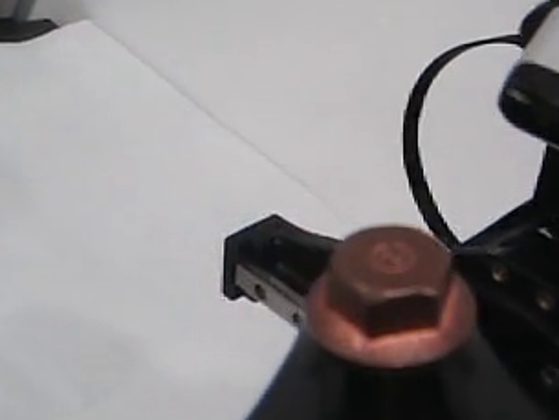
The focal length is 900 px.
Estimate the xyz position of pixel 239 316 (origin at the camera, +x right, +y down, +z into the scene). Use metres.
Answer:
(-0.027, 0.073, 0.639)

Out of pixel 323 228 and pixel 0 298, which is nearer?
pixel 0 298

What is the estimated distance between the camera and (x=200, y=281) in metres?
0.65

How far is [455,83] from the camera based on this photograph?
2.398ft

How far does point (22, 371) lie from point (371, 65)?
0.39 meters

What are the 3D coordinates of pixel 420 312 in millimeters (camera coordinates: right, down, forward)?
(15, 11, 95)

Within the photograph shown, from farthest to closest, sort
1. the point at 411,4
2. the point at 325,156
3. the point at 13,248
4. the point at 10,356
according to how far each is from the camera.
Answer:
the point at 325,156, the point at 411,4, the point at 13,248, the point at 10,356

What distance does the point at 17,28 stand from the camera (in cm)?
83.6

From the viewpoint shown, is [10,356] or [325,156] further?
[325,156]

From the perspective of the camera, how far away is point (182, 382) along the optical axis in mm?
562

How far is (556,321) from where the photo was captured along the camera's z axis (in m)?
0.17

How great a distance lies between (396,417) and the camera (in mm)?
99

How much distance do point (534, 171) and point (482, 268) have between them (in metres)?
0.56

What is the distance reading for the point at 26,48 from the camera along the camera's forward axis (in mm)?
790

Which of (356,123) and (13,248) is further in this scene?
(356,123)

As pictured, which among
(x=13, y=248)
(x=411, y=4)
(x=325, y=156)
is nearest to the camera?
(x=13, y=248)

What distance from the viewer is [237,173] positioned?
0.80 metres

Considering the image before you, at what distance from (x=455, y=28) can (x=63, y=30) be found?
36.0cm

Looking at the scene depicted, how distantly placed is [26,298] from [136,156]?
0.679 ft

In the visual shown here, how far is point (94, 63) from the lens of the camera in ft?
2.69

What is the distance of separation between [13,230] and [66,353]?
103 mm

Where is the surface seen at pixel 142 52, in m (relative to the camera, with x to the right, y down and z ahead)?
(-0.128, -0.148, 0.859)

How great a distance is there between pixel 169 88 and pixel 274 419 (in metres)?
0.77
